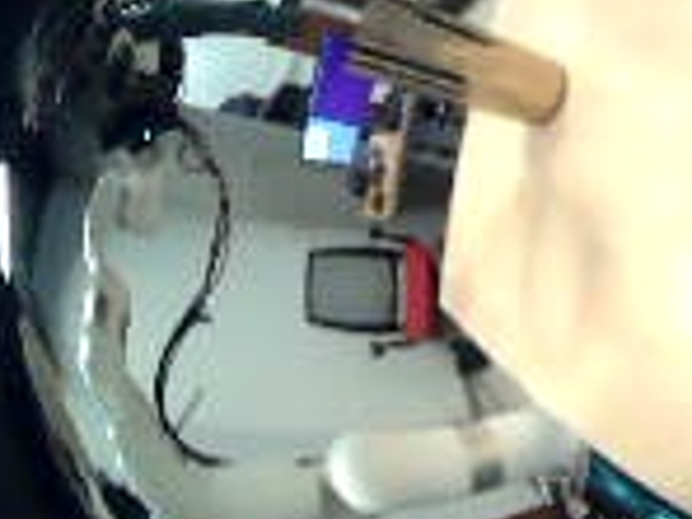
Q: Taking pixel (x=526, y=385) as the reference, how far behind it is pixel (x=507, y=385) in depth?
1. 240.6 centimeters 2. 139.0 centimeters 3. 416.5 centimeters
A: 2
Q: Taking pixel (x=488, y=170) as the reference, how far behind it is pixel (x=390, y=423) in depth?
1. 35.8 centimeters 2. 72.8 centimeters 3. 300.0 centimeters 4. 147.7 centimeters
A: 4
Q: Taking pixel (x=600, y=427) as the reference, how far behind it is pixel (x=558, y=212) in depth?
1. 3.6 centimeters 2. 7.6 centimeters
A: 2
Q: Estimate depth: pixel (x=605, y=306).
1. 44.5 centimeters 2. 96.5 centimeters 3. 30.2 centimeters 4. 65.5 centimeters
A: 3
Q: what is distance between pixel (x=605, y=306) and pixel (x=558, y=212)
1. 14.3 centimeters 2. 8.0 centimeters
A: 1
